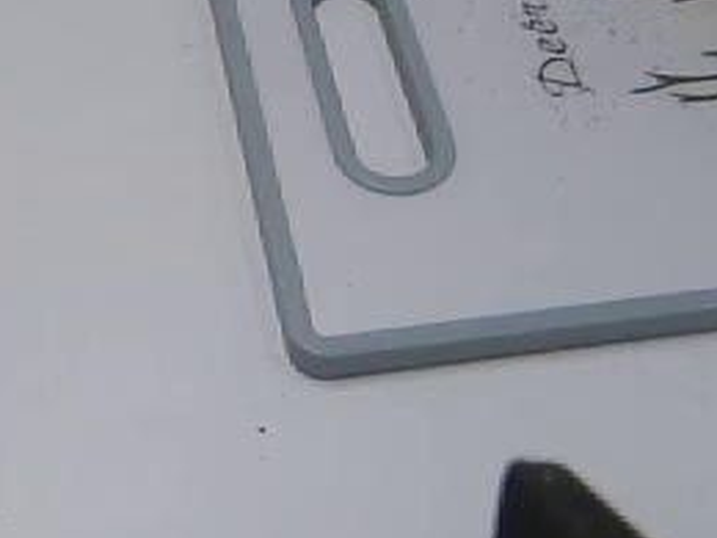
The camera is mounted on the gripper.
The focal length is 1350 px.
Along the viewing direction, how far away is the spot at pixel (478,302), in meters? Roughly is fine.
0.41 m

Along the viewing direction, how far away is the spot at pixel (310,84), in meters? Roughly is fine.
0.46 m

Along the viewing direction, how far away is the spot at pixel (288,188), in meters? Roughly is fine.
0.43 m

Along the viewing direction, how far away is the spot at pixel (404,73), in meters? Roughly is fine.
0.47 m

